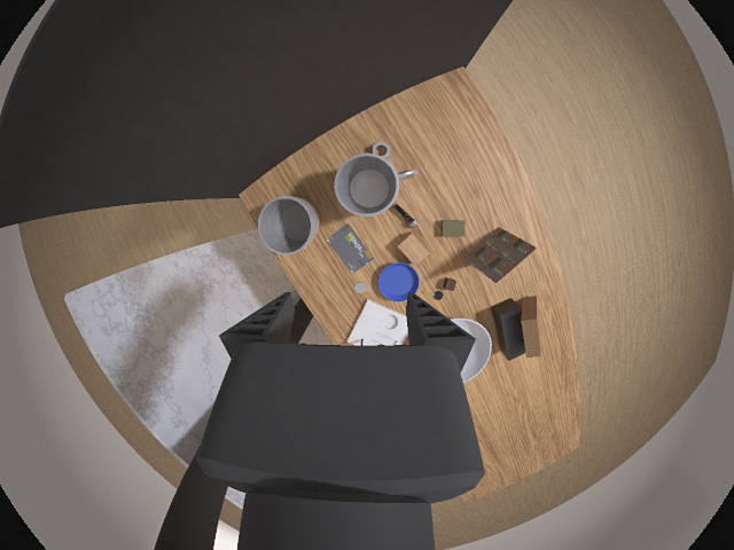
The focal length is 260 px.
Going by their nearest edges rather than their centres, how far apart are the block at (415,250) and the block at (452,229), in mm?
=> 40
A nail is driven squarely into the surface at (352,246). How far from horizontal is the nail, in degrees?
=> 90
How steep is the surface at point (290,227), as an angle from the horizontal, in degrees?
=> 1
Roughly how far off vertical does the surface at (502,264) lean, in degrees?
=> 12
